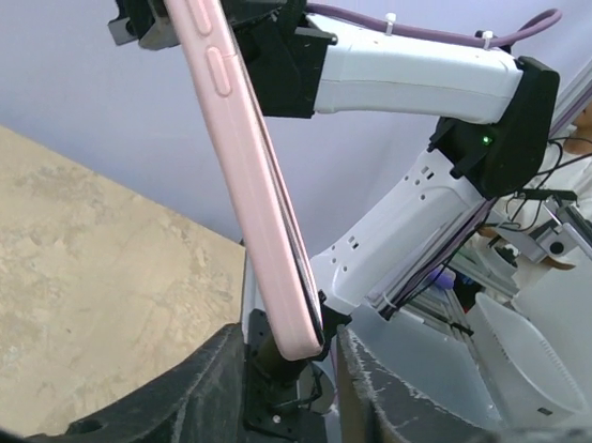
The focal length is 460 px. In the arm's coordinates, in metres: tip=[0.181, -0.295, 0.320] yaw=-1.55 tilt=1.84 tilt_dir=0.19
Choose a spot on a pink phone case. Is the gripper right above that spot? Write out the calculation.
Pink phone case: at (228, 102)
Where the gripper would land: below the picture
Error right in the picture: about -0.050 m
Error up in the picture: about 0.004 m
Picture right, in the arm's axes = (cos(yaw), sin(yaw)) = (cos(-1.55), sin(-1.55)) = (0.021, -1.000)
Picture up, in the arm's axes = (-sin(yaw), cos(yaw)) = (1.000, 0.021)
Move = error right * picture right + error up * picture up = -0.050 * (0.021, -1.000) + 0.004 * (1.000, 0.021) = (0.003, 0.050) m
New position = tip + move = (0.181, -0.295) + (0.003, 0.050) = (0.184, -0.245) m
Length of the move = sqrt(0.003^2 + 0.050^2) = 0.050 m
Lined up (within 0.02 m)? 0.050 >= 0.02, so no
